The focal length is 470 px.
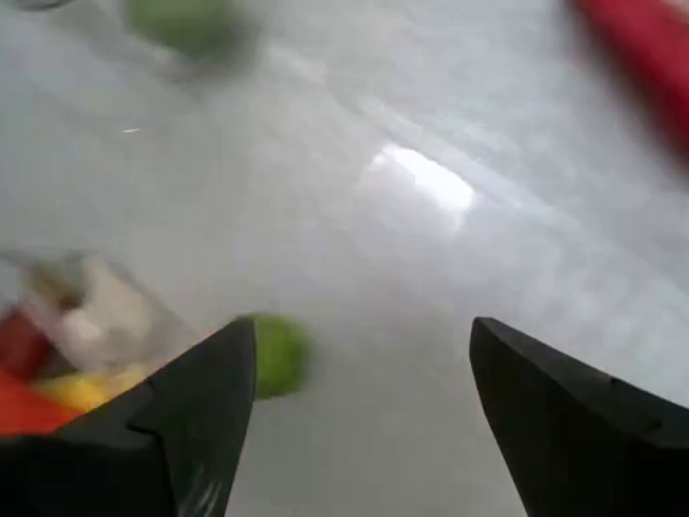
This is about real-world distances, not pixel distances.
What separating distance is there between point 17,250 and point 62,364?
8.1cm

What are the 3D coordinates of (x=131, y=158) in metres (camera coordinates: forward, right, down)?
(0.281, -0.131, -0.061)

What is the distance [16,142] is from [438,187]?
10.69 inches

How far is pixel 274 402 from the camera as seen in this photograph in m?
0.267

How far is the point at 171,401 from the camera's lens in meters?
0.066

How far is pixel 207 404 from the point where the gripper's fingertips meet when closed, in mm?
45

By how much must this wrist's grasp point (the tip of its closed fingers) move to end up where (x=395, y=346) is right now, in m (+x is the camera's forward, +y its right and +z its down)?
(0.150, 0.023, 0.029)

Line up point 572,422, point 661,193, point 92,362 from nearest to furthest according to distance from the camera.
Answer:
1. point 572,422
2. point 661,193
3. point 92,362

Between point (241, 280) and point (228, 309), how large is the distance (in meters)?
0.019

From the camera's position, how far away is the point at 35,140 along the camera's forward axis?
0.960ft

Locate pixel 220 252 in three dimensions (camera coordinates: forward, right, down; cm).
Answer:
(27.2, -7.3, -0.4)

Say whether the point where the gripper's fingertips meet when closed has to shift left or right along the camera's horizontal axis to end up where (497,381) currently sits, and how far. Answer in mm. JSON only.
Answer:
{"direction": "right", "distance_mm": 26}

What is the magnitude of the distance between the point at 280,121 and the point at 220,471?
0.725 ft

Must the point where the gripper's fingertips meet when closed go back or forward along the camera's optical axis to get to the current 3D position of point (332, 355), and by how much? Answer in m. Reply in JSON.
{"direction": "forward", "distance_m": 0.154}

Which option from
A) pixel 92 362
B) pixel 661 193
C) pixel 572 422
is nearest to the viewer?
pixel 572 422

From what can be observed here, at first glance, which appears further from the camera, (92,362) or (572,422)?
(92,362)

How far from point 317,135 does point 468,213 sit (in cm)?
9.3

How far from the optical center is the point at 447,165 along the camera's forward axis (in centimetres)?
25.6

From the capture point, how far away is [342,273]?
0.862 ft

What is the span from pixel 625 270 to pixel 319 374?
0.553ft

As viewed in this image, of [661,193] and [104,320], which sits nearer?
[661,193]

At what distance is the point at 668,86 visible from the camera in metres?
0.214

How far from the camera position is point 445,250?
25.6 centimetres

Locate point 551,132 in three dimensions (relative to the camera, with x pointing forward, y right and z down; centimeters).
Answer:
(24.9, 10.7, -6.5)

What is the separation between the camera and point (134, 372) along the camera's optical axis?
27.6cm

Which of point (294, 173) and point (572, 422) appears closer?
point (572, 422)

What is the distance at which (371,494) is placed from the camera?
0.854 feet
